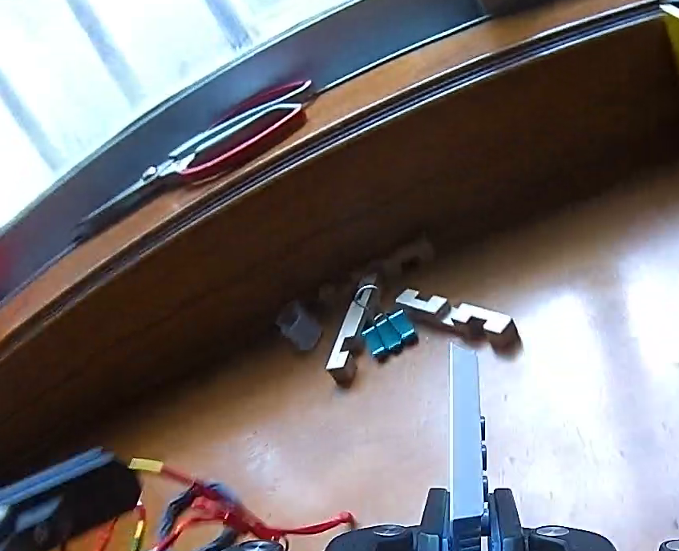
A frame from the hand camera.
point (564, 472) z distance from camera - 8.2 inches.
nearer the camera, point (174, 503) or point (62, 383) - Point (174, 503).
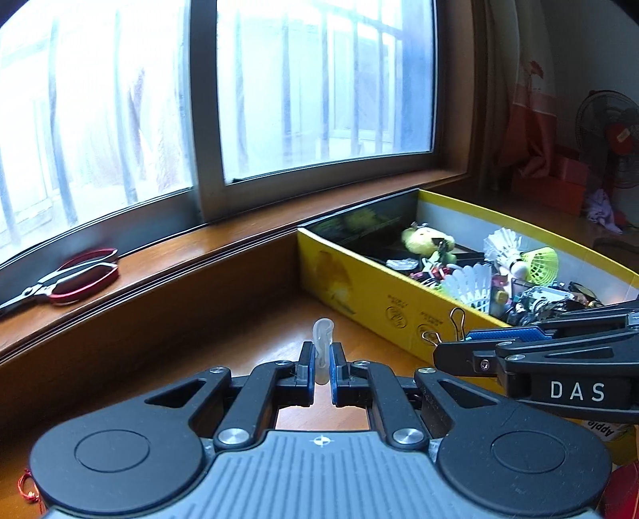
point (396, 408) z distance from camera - 2.8 inches.
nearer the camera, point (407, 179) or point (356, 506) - Point (356, 506).
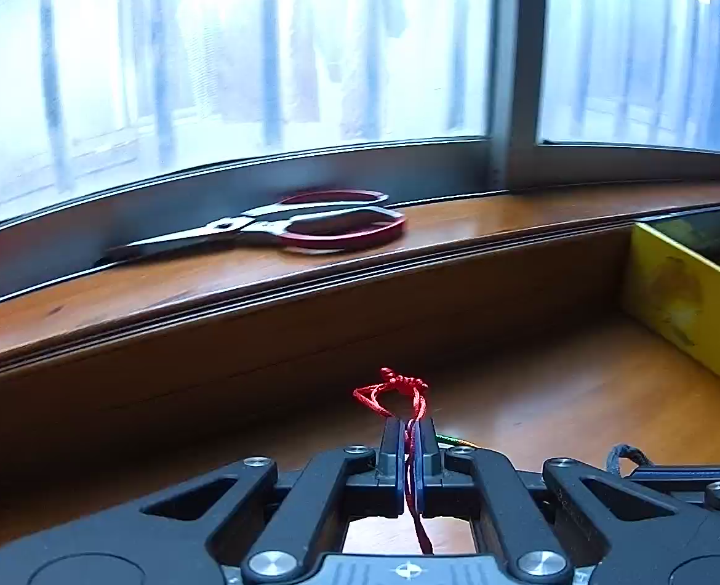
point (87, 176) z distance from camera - 15.9 inches.
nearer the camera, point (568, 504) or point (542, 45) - Point (568, 504).
